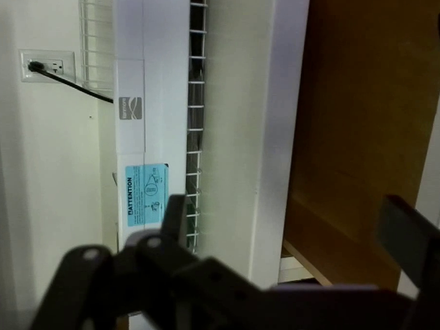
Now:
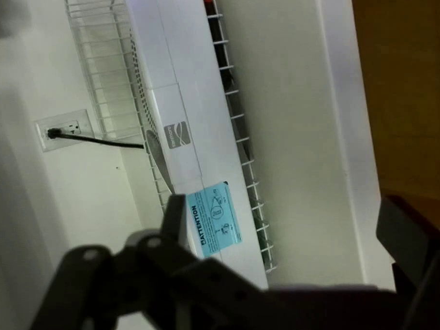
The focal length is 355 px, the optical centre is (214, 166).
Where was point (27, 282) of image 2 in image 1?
out of view
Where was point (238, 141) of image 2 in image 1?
[190, 129]
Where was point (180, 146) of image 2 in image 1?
[130, 120]
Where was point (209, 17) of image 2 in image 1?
[193, 3]
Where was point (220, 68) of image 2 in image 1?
[191, 56]
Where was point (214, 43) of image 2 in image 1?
[191, 30]
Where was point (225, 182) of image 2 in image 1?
[166, 164]
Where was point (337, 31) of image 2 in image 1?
[283, 59]
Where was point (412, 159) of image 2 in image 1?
[340, 194]
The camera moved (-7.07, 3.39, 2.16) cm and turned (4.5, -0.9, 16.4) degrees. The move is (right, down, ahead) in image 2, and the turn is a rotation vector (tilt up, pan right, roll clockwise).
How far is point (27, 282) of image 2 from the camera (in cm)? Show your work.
In image 1: out of view, so can't triangulate
Depth by eye ≈ 85.0 cm
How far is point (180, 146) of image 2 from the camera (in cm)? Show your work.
In image 1: (130, 120)
Lens distortion: small
With the camera's turn undone = (130, 120) rotated by (-4.5, 0.9, -16.4) degrees = (131, 172)
Disparity in x = 131 - 180 = -49 px
Pixels from centre = 131 - 214 = -83 px
Depth = (focal length * move right - pixels from centre * move ahead) / disparity = (355 * (-7.07) - (-83) * 2.16) / (-49) = (-2509.85 - (-179.28)) / (-49) = -2330.57 / (-49) = 47.6 cm
